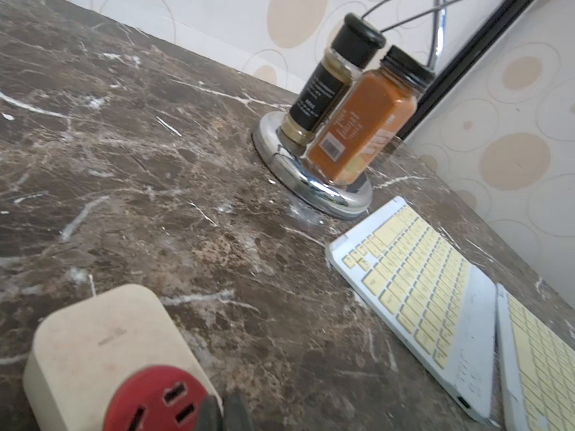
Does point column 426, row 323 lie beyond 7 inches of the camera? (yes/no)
yes
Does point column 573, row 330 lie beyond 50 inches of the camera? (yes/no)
no
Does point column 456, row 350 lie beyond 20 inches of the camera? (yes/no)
no
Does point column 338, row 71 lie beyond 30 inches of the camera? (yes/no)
no
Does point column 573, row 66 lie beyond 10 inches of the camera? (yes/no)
yes
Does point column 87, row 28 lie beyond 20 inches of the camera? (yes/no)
no
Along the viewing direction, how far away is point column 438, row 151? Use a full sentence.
The image puts point column 438, row 151 at a depth of 32.7 inches.
